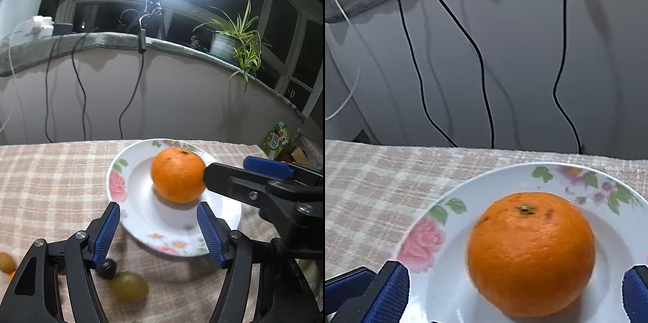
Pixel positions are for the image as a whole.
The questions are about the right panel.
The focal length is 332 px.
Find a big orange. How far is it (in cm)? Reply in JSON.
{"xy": [532, 253], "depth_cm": 16.0}
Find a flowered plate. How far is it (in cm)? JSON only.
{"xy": [634, 212], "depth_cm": 20.0}
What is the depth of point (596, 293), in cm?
19.2
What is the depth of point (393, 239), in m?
0.264
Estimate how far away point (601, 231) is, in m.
0.211
